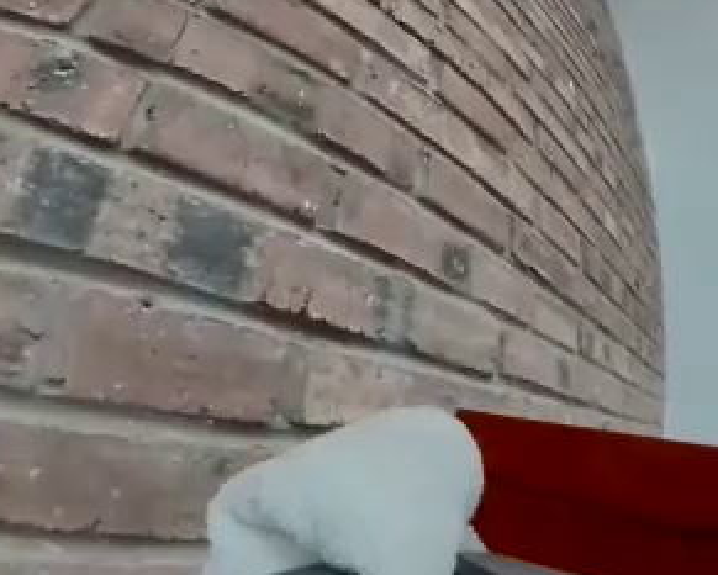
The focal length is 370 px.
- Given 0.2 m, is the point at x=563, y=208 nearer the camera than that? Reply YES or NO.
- NO
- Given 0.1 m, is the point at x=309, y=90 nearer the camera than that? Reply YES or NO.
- NO
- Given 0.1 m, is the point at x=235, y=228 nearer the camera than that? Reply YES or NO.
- NO
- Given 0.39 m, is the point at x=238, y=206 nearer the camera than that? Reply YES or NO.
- YES
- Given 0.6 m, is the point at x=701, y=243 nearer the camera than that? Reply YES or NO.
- NO
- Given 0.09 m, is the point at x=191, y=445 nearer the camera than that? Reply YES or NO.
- NO
